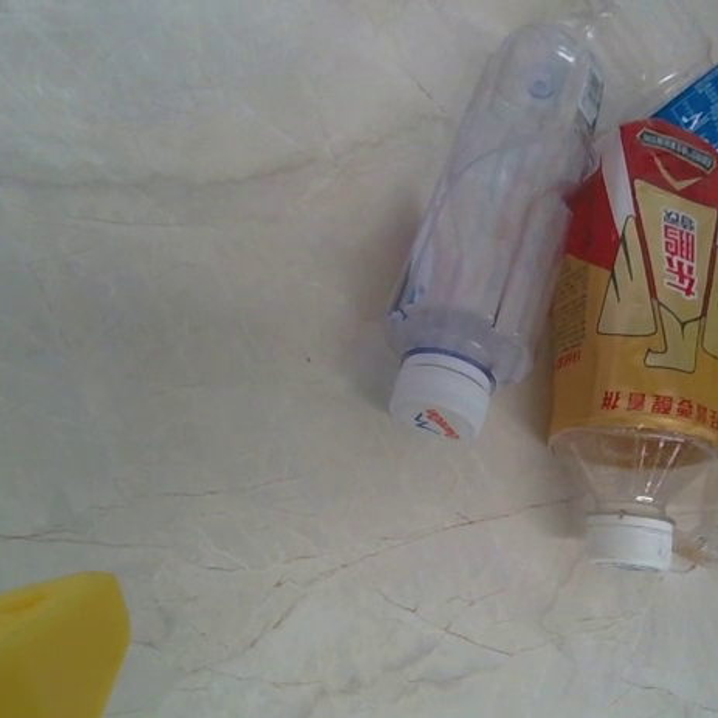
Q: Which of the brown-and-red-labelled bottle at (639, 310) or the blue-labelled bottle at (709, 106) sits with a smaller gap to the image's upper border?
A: the blue-labelled bottle
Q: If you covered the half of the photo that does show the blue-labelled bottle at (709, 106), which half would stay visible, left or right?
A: left
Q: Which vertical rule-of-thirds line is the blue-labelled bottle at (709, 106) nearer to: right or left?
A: right
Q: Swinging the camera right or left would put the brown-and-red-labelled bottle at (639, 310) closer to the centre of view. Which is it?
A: right
